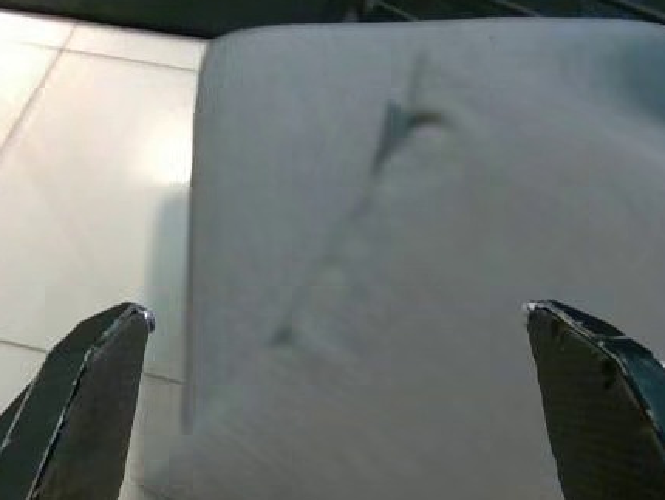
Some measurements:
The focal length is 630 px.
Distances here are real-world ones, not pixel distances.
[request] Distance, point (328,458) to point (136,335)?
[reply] around 24.0 cm
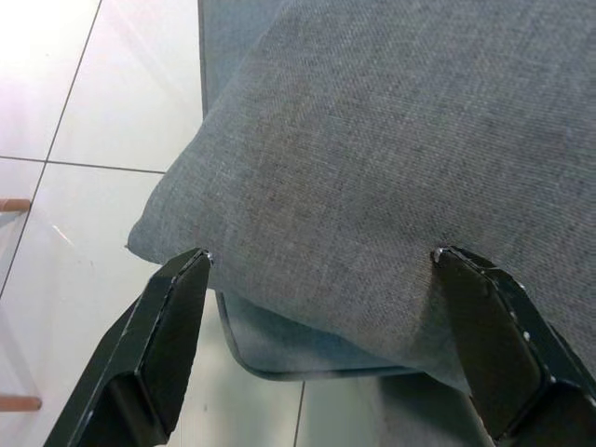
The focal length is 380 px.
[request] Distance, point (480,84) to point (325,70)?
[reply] around 4.9 cm
